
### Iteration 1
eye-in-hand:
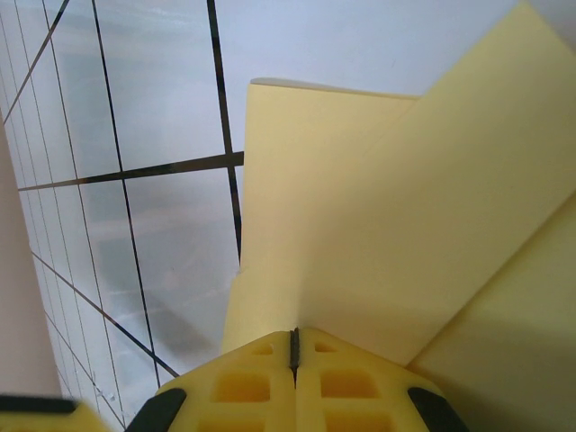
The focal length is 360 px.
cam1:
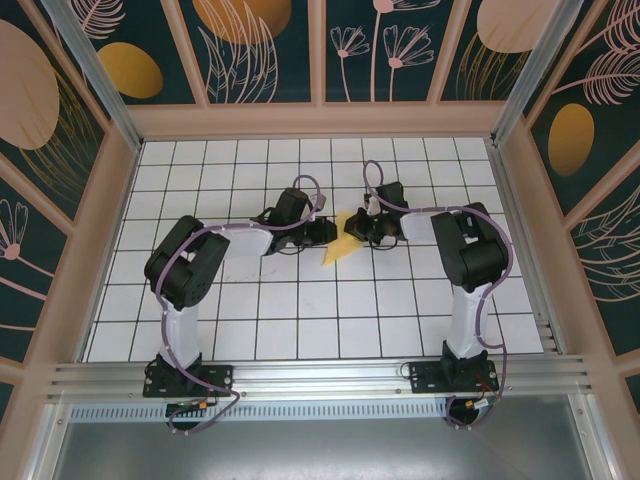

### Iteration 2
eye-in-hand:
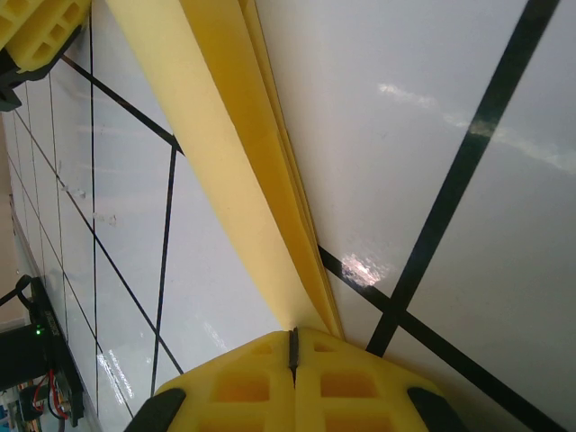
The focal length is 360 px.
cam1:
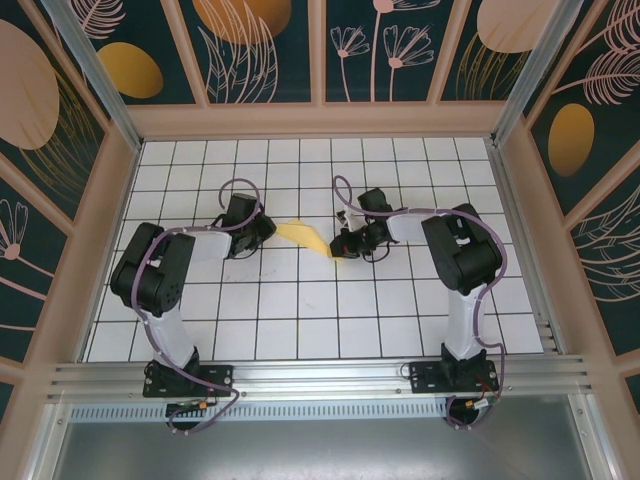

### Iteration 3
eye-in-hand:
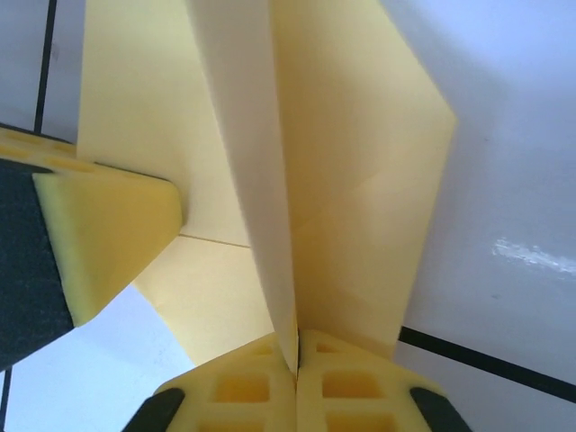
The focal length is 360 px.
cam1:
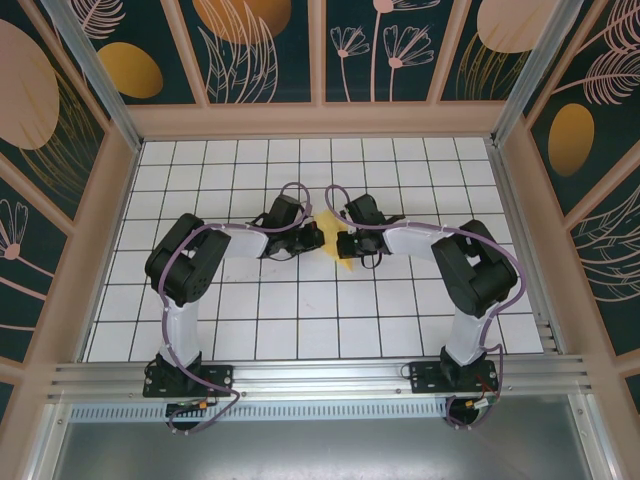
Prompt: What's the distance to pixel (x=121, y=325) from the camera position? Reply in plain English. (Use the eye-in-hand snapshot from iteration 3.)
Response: 12.3 cm or so.

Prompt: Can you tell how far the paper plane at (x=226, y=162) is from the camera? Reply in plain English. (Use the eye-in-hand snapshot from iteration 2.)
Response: 8.9 cm.

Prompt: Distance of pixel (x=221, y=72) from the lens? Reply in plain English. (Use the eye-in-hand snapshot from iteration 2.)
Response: Depth: 8.1 cm.

